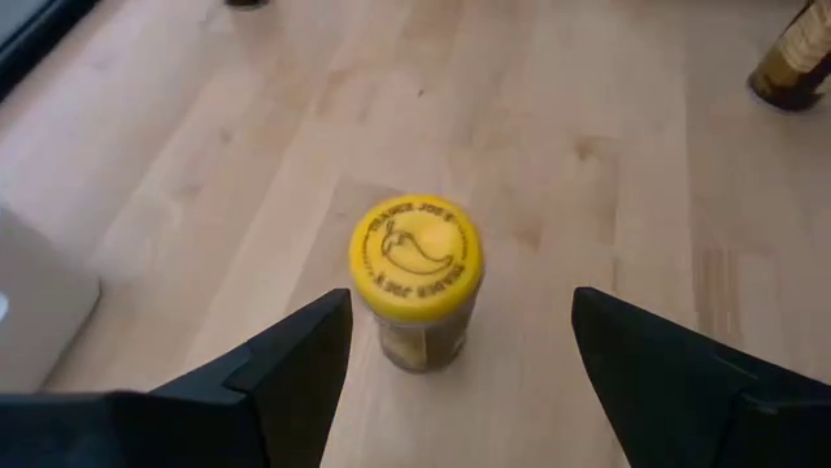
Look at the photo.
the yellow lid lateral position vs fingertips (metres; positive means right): -0.011
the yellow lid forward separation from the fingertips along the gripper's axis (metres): 0.035
